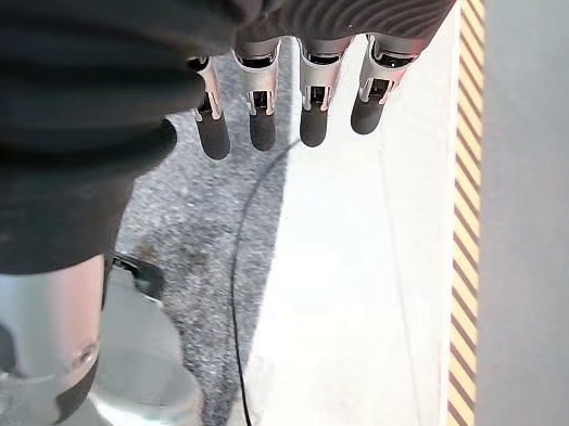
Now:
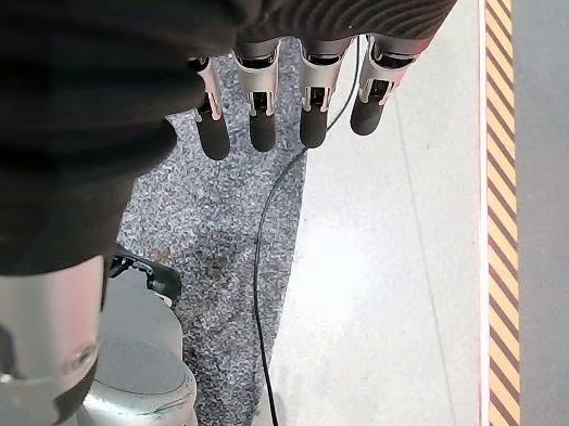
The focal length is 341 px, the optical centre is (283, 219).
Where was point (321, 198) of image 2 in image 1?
[301, 197]
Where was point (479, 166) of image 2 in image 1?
[448, 167]
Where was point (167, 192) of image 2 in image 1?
[152, 190]
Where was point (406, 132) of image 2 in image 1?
[382, 133]
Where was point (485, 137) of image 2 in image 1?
[455, 140]
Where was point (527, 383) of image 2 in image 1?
[482, 364]
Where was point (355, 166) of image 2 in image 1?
[334, 165]
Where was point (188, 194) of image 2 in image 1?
[172, 192]
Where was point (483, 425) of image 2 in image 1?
[442, 403]
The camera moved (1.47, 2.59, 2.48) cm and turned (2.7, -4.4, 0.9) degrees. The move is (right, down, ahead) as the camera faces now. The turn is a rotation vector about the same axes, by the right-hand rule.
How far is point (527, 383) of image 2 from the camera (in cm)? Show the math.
In image 1: (482, 364)
Lens distortion: small
Corrected for the turn = (482, 364) rotated by (-2.7, 4.4, -0.9) degrees = (526, 388)
Shift in y = 388 - 383 = 5 px, too small to triangulate
Estimated depth ~ 73.3 cm
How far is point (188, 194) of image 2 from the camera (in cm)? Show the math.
In image 1: (172, 192)
Lens distortion: small
Corrected for the turn = (172, 192) rotated by (-2.7, 4.4, -0.9) degrees = (200, 210)
Shift in y = 210 - 194 = 16 px
Pixels from centre = 210 - 219 = -9 px
Depth = (focal length * move down - pixels from centre * move ahead) / shift = (341 * 2.59 - (-9) * 2.48) / 16 = (883.19 - (-22.32)) / 16 = 905.51 / 16 = 56.6 cm
